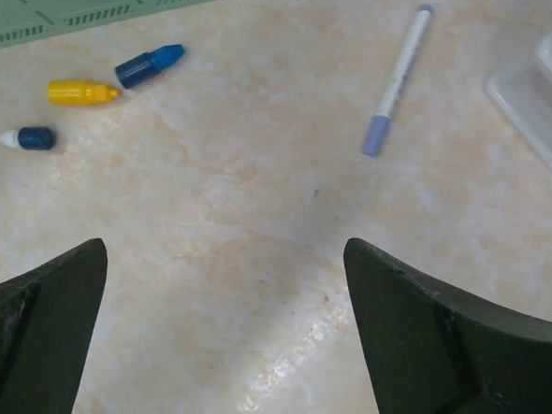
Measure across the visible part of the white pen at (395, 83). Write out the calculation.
Actual size ≈ 12.5 cm
Edges: (368, 155), (427, 4)
Size in pixels = √((427 - 368)² + (155 - 4)²) = 162 px
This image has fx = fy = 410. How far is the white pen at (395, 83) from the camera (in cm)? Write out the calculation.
Distance = focal length × actual size / size in pixels = 410 × 12.5 / 162 = 31.6 cm
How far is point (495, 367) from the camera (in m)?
0.065
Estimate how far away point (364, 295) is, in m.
0.128
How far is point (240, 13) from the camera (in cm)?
33.7
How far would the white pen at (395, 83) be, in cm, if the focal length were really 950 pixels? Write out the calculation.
Distance = focal length × actual size / size in pixels = 950 × 12.5 / 162 = 73.3 cm
